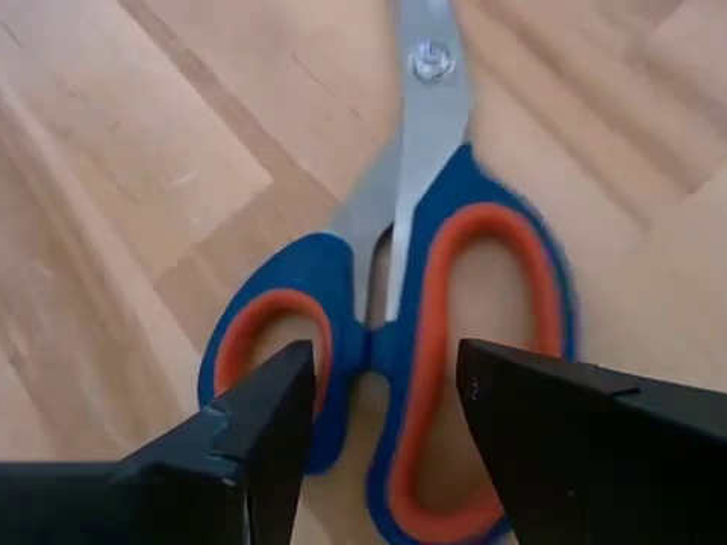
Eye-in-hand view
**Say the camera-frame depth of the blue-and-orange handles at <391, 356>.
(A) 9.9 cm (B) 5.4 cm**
A

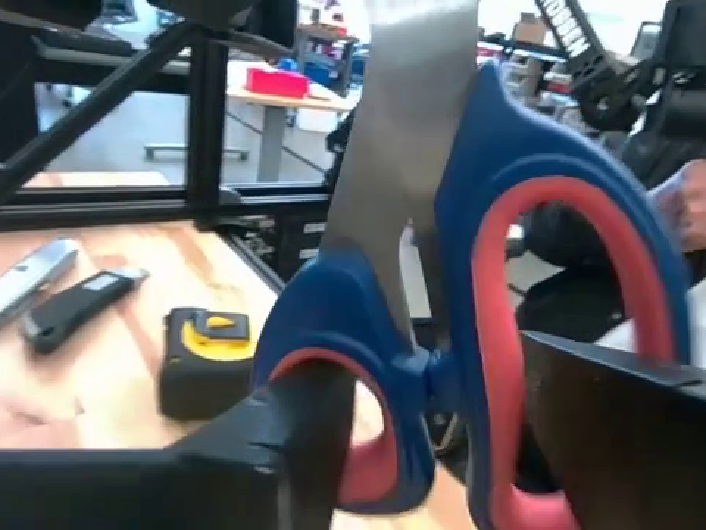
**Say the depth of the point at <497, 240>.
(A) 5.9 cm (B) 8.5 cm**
B

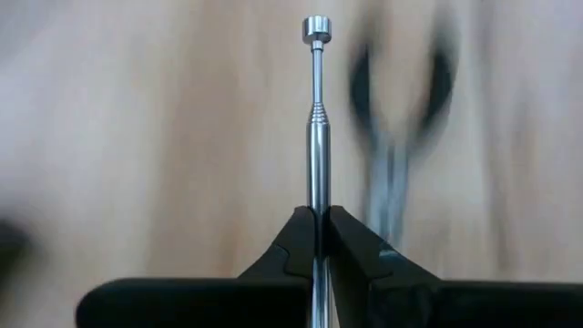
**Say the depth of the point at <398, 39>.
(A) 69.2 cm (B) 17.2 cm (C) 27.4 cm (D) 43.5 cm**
B

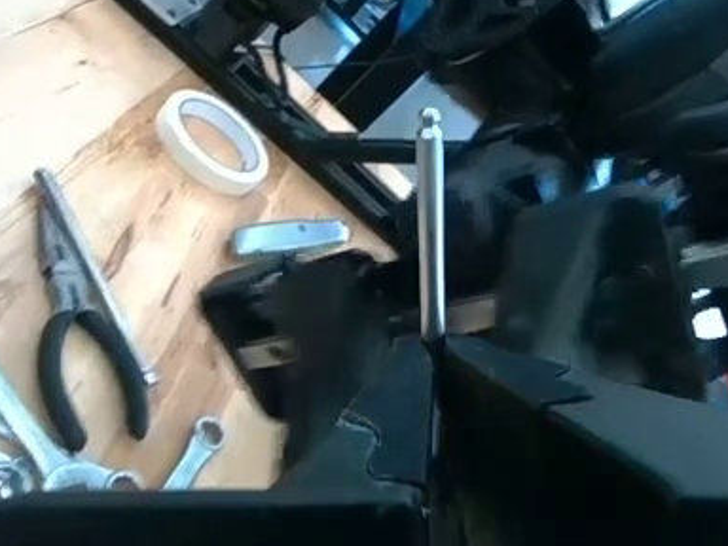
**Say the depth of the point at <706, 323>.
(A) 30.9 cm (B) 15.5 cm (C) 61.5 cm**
B

